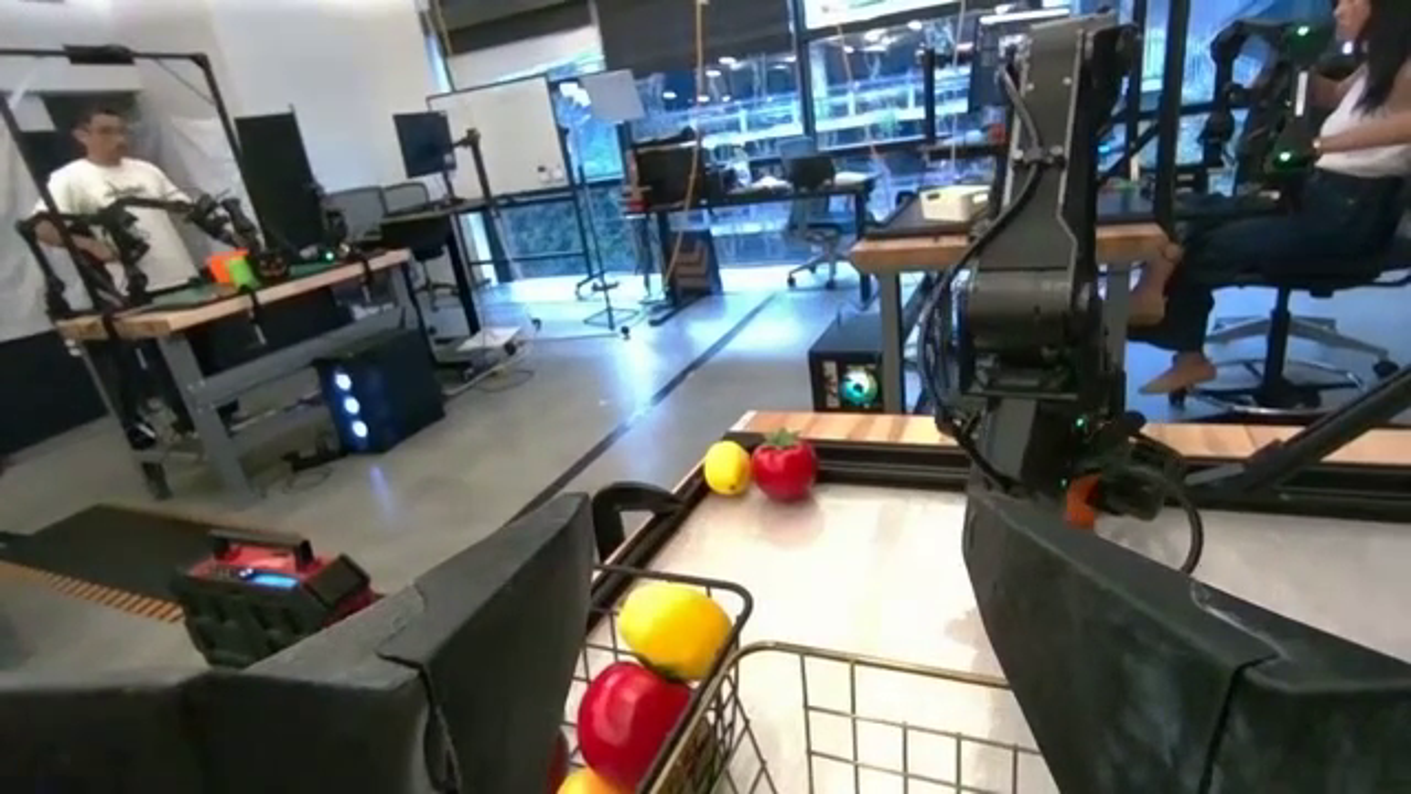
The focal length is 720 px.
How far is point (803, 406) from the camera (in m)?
3.177
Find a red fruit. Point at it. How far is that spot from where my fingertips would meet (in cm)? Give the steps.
Where the fingertips would meet: at (779, 528), depth ~ 11.0 cm
Red fruit: at (785, 459), depth ~ 74.1 cm
Ahead = object depth - fingertip depth = 74.1 - 11.0 = 63.1 cm
Right of the fingertips ~ 6.6 cm
Down from the fingertips ~ 3.9 cm
Total distance = sqrt(ahead**2 + right**2 + down**2) = sqrt(63.1**2 + 6.6**2 + 3.9**2) = 63.6 cm
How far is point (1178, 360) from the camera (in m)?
2.503
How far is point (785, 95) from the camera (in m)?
4.574
